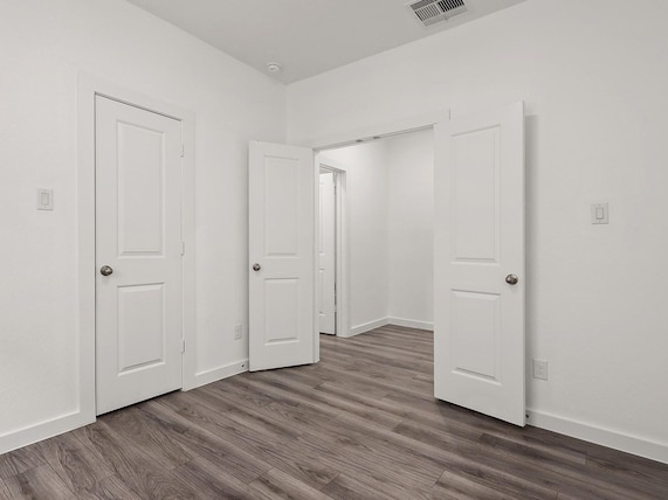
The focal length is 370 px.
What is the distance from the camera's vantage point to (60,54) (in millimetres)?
2196

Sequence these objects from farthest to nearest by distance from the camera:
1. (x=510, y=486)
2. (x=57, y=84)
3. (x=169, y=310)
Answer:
(x=169, y=310)
(x=57, y=84)
(x=510, y=486)

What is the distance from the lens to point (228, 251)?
327cm

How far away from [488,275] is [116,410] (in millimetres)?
2702

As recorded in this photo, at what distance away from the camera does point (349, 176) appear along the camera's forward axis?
4.70 meters

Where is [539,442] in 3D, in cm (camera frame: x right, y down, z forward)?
(120, 113, 223)

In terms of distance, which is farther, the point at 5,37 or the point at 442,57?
the point at 442,57

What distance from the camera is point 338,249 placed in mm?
4694

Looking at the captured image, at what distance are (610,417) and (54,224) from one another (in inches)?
137

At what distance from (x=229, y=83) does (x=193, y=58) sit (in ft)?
1.26

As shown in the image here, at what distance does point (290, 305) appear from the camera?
11.5 feet

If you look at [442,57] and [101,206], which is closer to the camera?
[101,206]

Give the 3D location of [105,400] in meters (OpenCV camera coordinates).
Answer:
(-1.53, 1.00, 2.41)

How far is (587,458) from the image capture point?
2.07 m

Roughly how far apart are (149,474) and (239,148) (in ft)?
8.43

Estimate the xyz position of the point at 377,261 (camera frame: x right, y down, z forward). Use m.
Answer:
(0.60, 0.16, 5.21)

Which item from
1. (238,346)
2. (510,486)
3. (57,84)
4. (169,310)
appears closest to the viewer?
(510,486)

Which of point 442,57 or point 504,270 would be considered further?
point 442,57

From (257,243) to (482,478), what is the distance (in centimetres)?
239

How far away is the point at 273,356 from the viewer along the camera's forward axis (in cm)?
343

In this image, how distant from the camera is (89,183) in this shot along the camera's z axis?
231 cm

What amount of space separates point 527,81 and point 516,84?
0.21 ft

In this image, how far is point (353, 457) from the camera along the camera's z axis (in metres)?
2.00
